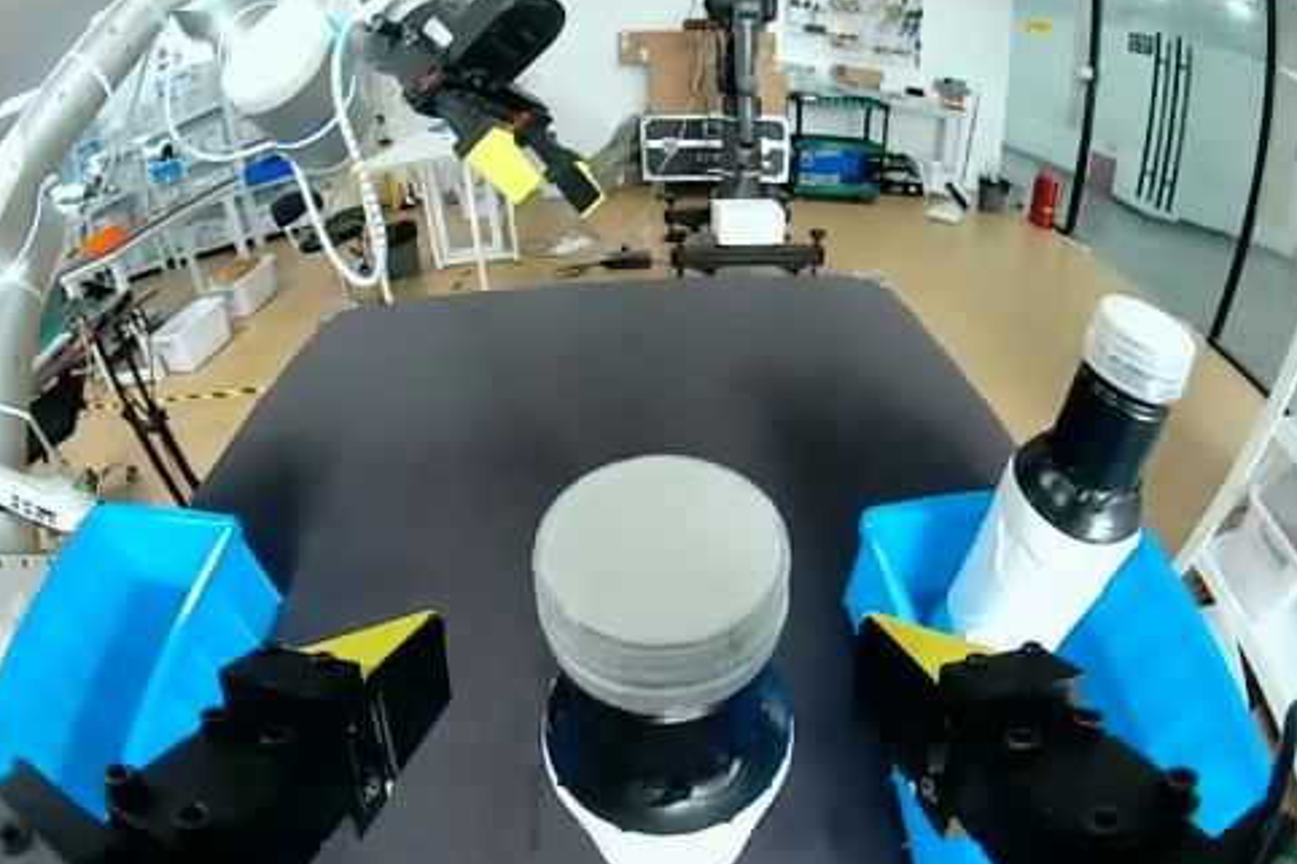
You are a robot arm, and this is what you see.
How far off is the cap seen at (663, 555) from whoever took this picture?
a: 22 cm b: 13 cm c: 8 cm d: 37 cm
Answer: c
Width of the cap seen at (663, 555) please.
a: 4 cm b: 6 cm c: 2 cm d: 1 cm
Answer: a
